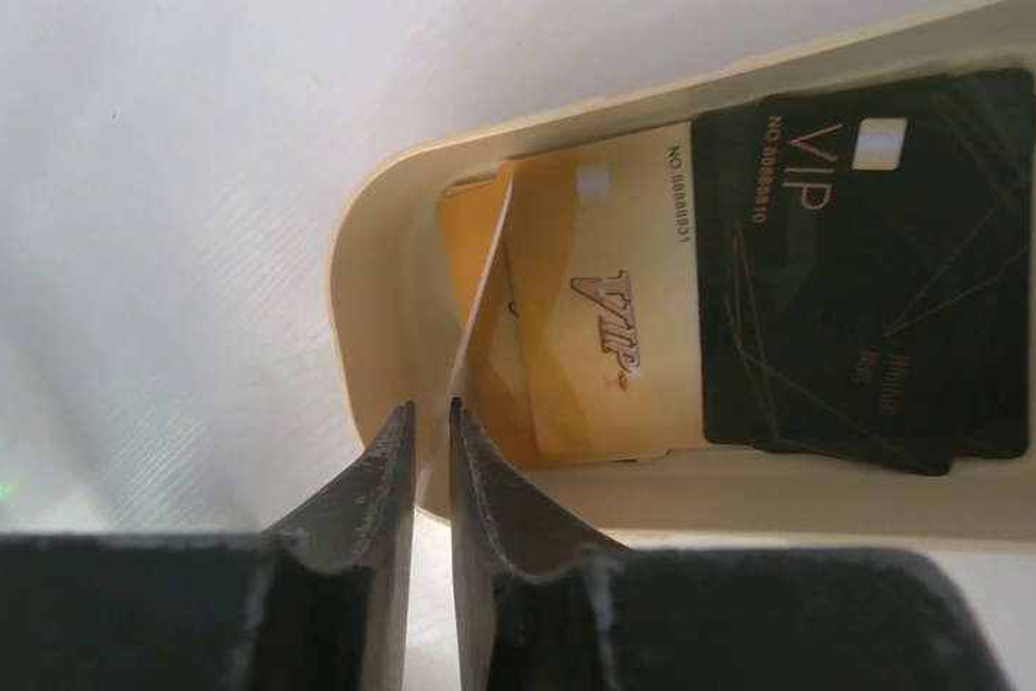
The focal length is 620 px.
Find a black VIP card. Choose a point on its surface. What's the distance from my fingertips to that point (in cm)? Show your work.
Where the fingertips would meet: pixel (431, 416), depth: about 14.9 cm
Black VIP card: pixel (862, 183), depth: about 14.2 cm
Ahead = object depth - fingertip depth = 14.2 - 14.9 = -0.7 cm
Right of the fingertips: about 10.0 cm
Down from the fingertips: about -5.4 cm
Straight-line distance = sqrt(ahead^2 + right^2 + down^2) = sqrt((-0.7)^2 + 10.0^2 + (-5.4)^2) = 11.4 cm
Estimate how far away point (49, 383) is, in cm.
30.6
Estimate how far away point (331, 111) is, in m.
0.210
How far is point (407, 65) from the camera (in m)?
0.196
